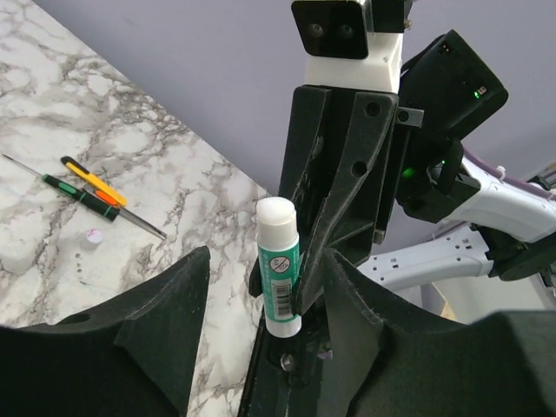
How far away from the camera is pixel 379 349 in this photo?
63 mm

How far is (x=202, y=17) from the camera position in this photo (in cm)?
60.0

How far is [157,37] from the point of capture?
0.632 metres

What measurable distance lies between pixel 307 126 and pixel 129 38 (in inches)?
23.88

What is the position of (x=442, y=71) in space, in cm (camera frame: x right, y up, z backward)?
(11.8, 10.3, -24.6)

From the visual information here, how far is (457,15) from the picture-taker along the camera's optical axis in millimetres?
537

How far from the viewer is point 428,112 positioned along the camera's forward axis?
259 millimetres

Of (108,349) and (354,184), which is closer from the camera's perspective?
(108,349)

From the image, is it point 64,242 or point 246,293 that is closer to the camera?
point 64,242

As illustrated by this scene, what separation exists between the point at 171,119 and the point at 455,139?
55.7 cm

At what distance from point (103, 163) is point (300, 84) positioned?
14.65 inches

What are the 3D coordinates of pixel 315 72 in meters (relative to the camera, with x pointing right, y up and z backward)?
(0.021, 0.086, -0.209)

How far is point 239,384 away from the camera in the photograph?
464 mm

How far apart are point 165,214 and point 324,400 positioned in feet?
1.294

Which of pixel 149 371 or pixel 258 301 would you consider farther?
pixel 258 301

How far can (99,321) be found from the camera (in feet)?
0.236

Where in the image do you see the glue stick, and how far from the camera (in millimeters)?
[280, 269], 158 millimeters

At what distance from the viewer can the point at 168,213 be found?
54.3cm
